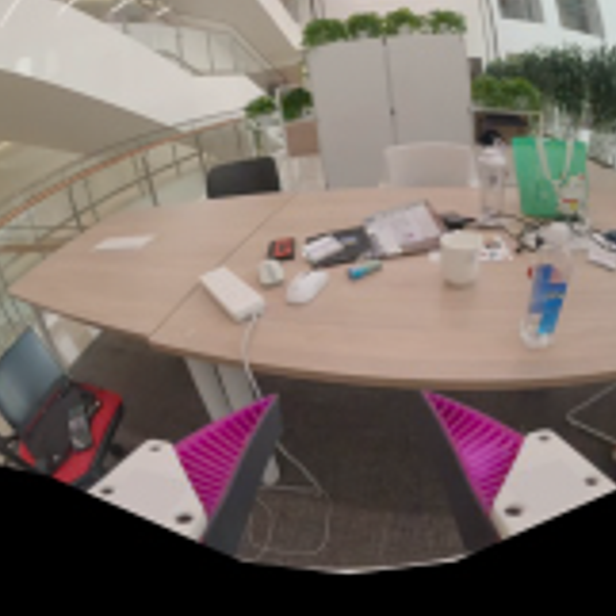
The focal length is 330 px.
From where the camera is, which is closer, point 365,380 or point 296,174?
point 365,380

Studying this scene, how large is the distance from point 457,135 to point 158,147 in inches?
144.16

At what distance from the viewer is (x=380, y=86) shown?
2.61m

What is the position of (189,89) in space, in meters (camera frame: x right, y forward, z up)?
(-1.848, 3.863, 3.056)

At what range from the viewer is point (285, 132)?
3273 millimetres

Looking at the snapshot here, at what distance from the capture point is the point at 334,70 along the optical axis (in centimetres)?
263.7

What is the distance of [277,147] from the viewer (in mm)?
3573

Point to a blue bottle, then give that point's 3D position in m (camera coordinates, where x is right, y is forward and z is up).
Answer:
(541, 304), at (0.356, 0.424, -0.004)

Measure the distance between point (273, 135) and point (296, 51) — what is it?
14.960 ft

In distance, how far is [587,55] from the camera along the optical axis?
5.886ft

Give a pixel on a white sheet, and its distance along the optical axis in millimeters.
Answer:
(124, 242), 1343 millimeters

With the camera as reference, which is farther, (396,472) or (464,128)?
(464,128)

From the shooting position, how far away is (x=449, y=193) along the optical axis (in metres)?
1.14

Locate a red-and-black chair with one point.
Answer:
[86, 453]

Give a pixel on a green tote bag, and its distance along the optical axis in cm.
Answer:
(552,177), 74.9 cm

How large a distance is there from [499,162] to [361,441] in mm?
1173

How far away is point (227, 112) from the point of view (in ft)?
15.78

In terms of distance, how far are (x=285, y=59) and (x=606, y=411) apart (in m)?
8.29

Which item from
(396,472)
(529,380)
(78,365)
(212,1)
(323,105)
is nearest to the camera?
(529,380)

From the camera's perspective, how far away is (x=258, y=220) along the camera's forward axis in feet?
4.04

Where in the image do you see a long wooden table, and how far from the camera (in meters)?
(380, 323), 0.612 meters

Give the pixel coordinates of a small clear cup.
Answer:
(461, 258)

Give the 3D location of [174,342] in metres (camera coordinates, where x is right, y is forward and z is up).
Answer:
(-0.287, 0.674, -0.078)
